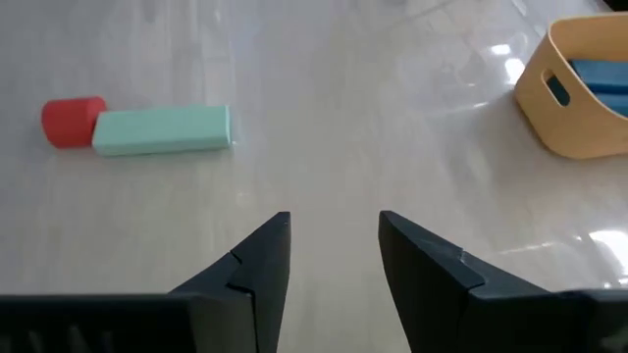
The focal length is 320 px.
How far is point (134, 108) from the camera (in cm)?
24.6
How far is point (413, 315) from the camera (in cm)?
8.1
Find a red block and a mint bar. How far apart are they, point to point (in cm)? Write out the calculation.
Red block: pixel (71, 122), depth: about 21.4 cm
Mint bar: pixel (162, 129), depth: about 21.9 cm
Offset across the image: about 6.0 cm
Depth offset = 21.9 - 21.4 = 0.5 cm
Straight-line distance = sqrt(offset across the image^2 + depth offset^2) = sqrt(6.0^2 + 0.5^2) = 6.0 cm
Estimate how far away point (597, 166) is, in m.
0.251
